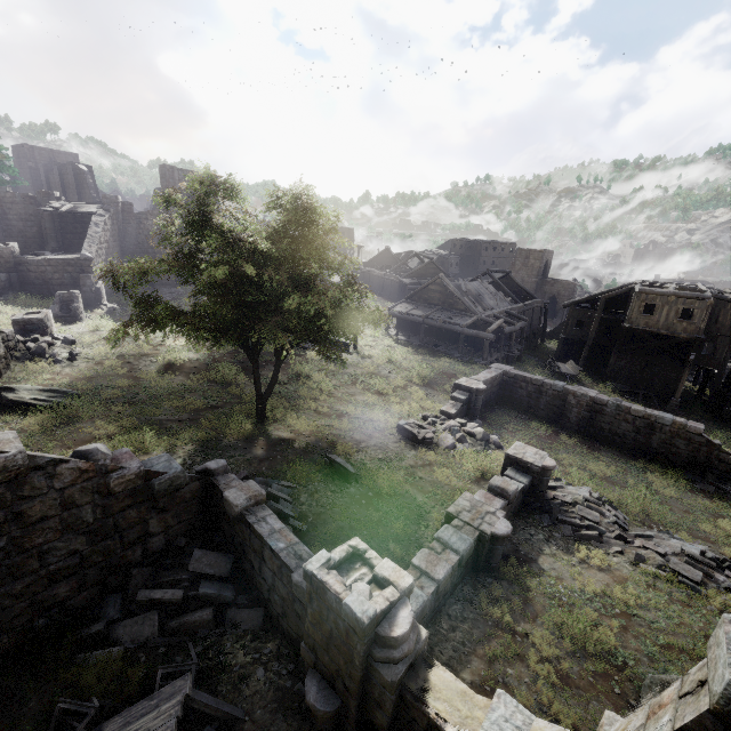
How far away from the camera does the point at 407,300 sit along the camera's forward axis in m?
38.6

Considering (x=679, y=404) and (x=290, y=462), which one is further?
(x=679, y=404)

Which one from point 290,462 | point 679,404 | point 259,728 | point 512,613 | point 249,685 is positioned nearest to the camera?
point 259,728

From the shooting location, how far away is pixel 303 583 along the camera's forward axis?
6.67 m

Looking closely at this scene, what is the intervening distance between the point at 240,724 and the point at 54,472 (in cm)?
526

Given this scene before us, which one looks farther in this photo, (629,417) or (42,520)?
(629,417)

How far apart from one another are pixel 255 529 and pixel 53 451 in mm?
8896

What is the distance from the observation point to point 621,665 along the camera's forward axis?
786 centimetres

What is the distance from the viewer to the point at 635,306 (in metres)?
29.6

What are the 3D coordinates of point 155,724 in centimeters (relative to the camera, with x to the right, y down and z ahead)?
(-299, 512, 521)

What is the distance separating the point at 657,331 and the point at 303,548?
109 ft

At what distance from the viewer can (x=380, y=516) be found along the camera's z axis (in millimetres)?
11836

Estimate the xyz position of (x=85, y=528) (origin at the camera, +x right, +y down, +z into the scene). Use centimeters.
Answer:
(-527, 306, 686)

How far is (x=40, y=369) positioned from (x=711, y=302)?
41920 mm

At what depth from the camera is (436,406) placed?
21328 millimetres

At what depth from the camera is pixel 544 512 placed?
44.2 ft

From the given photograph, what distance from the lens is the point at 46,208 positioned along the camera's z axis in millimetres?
30203

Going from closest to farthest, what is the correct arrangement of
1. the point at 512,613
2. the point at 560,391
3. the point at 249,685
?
the point at 249,685
the point at 512,613
the point at 560,391

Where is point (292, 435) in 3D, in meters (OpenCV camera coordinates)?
(-3.06, 2.97, 15.45)

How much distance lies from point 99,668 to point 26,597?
5.89 feet

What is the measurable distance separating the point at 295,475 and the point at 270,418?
452cm

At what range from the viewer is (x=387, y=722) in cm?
548
